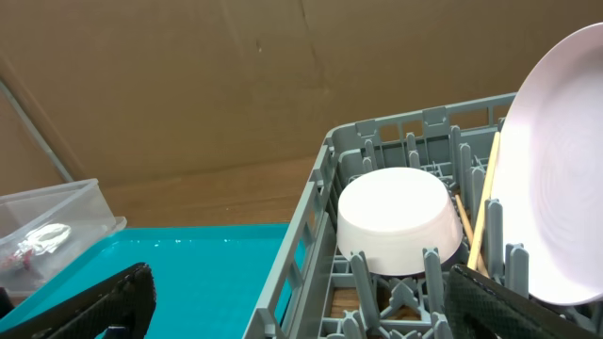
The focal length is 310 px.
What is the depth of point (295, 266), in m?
0.252
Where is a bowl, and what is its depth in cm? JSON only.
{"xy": [400, 221], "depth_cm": 24.7}
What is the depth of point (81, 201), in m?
0.539
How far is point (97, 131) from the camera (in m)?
0.791
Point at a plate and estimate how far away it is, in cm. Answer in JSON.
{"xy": [556, 169], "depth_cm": 24.0}
